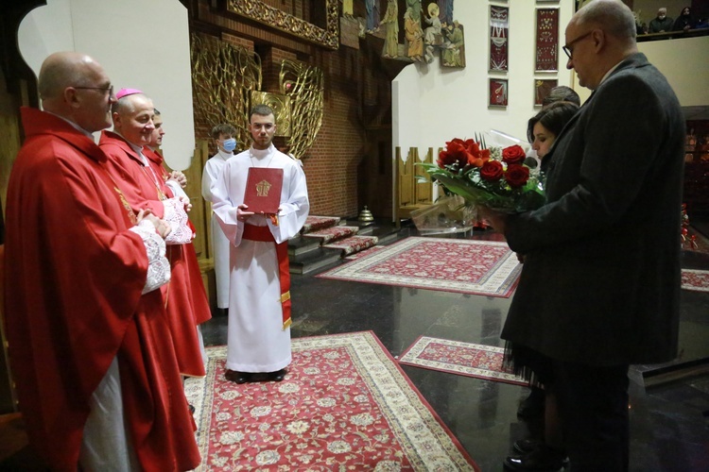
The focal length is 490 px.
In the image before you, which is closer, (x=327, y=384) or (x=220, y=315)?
(x=327, y=384)

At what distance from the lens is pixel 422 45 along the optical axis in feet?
33.9

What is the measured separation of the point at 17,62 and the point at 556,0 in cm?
1196

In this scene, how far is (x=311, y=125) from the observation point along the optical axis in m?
8.95

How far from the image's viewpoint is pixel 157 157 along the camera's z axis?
2.72m

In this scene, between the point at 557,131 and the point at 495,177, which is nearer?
the point at 495,177

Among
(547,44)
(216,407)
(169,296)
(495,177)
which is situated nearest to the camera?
(495,177)

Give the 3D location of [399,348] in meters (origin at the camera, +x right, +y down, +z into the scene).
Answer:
(0.34, 0.85, 3.73)

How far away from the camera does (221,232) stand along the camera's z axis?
4383mm

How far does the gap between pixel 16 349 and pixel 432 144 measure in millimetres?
10740

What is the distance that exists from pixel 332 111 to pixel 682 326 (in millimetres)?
7350

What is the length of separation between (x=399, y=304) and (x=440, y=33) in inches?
318

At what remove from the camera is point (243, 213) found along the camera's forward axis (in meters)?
3.03

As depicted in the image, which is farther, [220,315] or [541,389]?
[220,315]

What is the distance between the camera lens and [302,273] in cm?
625

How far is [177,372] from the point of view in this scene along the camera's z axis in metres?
1.80

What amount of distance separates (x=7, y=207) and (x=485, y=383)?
2.66 metres

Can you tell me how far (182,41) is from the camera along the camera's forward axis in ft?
14.5

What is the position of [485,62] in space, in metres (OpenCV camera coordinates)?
(3.10, -4.10, 11.66)

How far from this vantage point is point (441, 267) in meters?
6.40

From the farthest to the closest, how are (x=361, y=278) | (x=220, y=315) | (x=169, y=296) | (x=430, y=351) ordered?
(x=361, y=278) → (x=220, y=315) → (x=430, y=351) → (x=169, y=296)

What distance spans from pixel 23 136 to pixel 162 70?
1630mm

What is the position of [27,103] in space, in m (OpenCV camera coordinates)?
(-1.89, -0.77, 2.85)
